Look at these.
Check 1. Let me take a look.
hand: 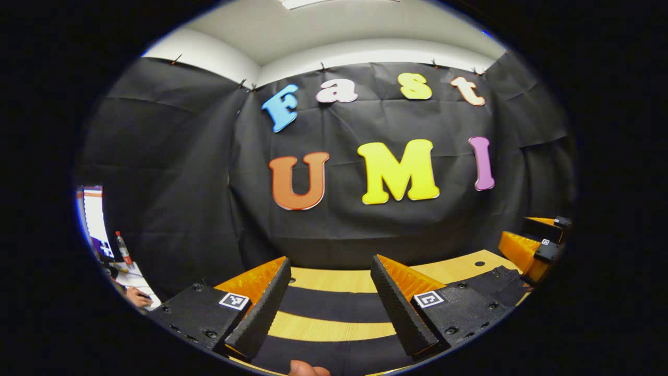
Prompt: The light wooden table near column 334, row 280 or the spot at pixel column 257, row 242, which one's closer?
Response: The light wooden table near column 334, row 280 is in front.

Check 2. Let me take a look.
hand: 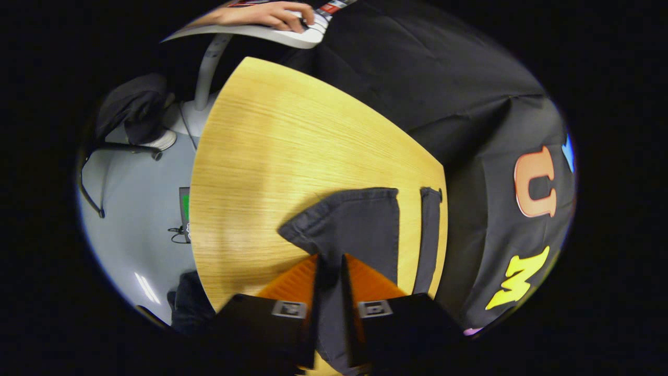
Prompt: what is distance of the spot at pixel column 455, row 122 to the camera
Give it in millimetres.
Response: About 447 mm.

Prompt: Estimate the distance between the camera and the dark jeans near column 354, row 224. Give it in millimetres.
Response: About 166 mm.

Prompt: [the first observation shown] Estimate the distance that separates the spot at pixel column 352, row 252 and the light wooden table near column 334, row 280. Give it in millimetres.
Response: About 138 mm, straight-line.

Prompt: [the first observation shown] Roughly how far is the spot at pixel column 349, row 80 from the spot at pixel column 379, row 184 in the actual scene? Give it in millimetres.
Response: 622 mm or so.

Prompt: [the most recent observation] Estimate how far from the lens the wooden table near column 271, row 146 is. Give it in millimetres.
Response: It's 122 mm away.

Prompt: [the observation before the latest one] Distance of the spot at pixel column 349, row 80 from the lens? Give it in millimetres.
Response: Maybe 673 mm.

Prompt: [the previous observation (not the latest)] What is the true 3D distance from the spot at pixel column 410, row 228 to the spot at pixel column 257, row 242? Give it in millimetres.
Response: About 672 mm apart.

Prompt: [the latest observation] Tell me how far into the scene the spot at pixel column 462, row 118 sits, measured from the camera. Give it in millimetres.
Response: I'd say 418 mm.

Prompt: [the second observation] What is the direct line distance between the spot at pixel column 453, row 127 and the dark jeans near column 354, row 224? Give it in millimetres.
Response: Looks like 607 mm.

